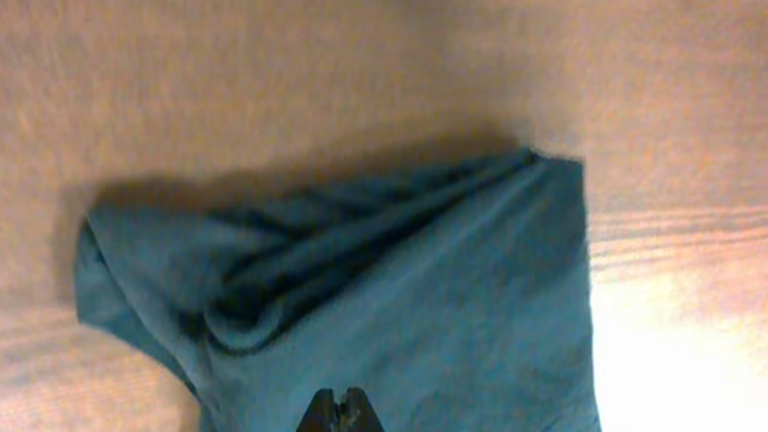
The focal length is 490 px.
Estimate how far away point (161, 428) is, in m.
0.237
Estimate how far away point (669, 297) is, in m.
0.361
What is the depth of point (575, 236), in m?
0.263
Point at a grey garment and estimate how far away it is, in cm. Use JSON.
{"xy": [392, 285], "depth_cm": 22.8}
